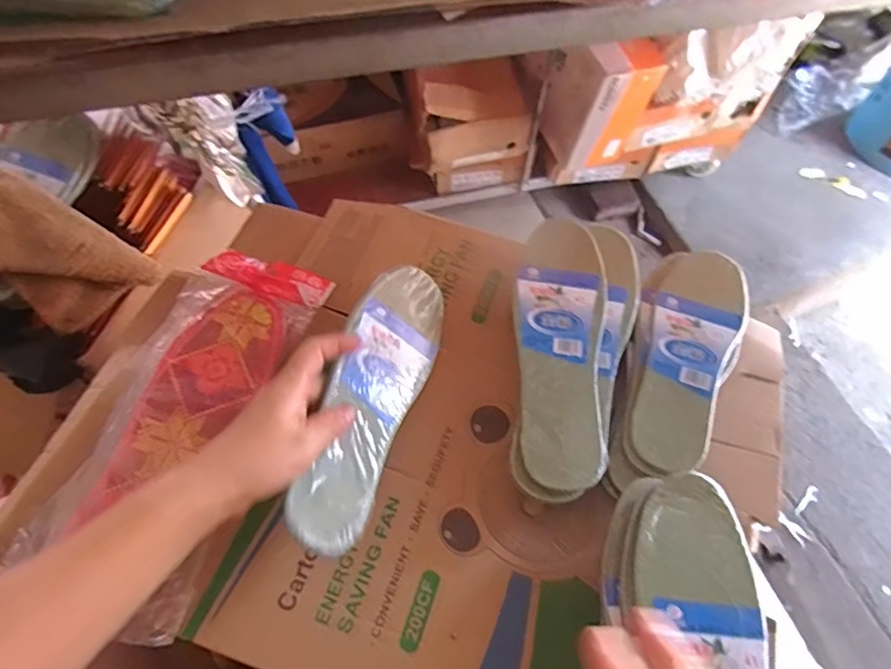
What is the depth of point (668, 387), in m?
0.468
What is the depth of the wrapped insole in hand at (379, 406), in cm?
44.0
